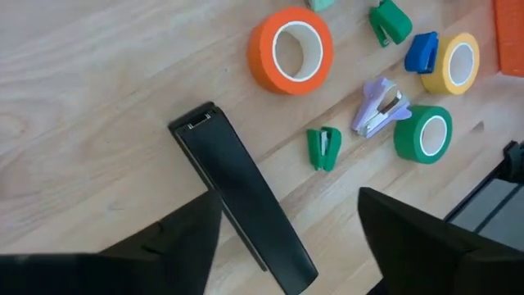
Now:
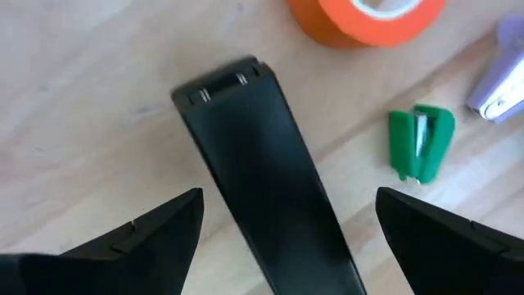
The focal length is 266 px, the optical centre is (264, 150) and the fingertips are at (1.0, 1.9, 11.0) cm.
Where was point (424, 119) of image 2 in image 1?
[325, 134]
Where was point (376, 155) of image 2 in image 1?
[300, 155]
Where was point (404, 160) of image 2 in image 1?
[315, 157]
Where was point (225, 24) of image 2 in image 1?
[217, 79]
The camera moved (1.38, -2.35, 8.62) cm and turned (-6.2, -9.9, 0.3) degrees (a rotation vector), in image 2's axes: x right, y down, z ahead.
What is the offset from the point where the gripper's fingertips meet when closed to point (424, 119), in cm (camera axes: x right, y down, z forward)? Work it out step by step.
In image 1: (325, 134)
Lens distortion: small
With the camera's turn undone = (325, 134) rotated by (6.2, 9.9, -0.3) degrees = (377, 102)
Parallax in x = 377 − 424 = -47 px
Pixels from centre = 377 − 264 = 113 px
Depth = (focal length × move right − pixels from centre × move ahead) ÷ parallax = (266 × 1.38 − 113 × 8.62) ÷ (-47) = (367.08 − 974.06) ÷ (-47) = -606.98 ÷ (-47) = 12.9 cm
Right of the camera = (x − centre x) × depth ÷ focal length = (424 − 264) × 12.9 ÷ 266 = 7.8 cm
Down from the camera = (y − centre y) × depth ÷ focal length = (119 − 150) × 12.9 ÷ 266 = -1.5 cm
Offset = (right, down, depth) − fingertips = (7.8, -1.5, 12.9) − (1.0, 1.9, 11.0) = (6.8, -3.4, 1.9) cm
Between the fingers? no
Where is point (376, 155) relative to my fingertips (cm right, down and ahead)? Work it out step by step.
In image 1: (300, 155)
Lens distortion: small
With the camera's turn undone = (300, 155) rotated by (6.2, 9.9, -0.3) degrees = (349, 125)
Parallax in y = 125 − 155 = -30 px
Pixels from centre = 125 − 150 = -25 px
Depth = (focal length × move down − pixels from centre × move ahead) ÷ parallax = (266 × (-2.35) − (-25) × 8.62) ÷ (-30) = (-625.1 − (-215.5)) ÷ (-30) = -409.6 ÷ (-30) = 13.7 cm
Right of the camera = (x − centre x) × depth ÷ focal length = (376 − 264) × 13.7 ÷ 266 = 5.8 cm
Down from the camera = (y − centre y) × depth ÷ focal length = (155 − 150) × 13.7 ÷ 266 = 0.3 cm
Offset = (right, down, depth) − fingertips = (5.8, 0.3, 13.7) − (1.0, 1.9, 11.0) = (4.8, -1.6, 2.7) cm
Between the fingers? no
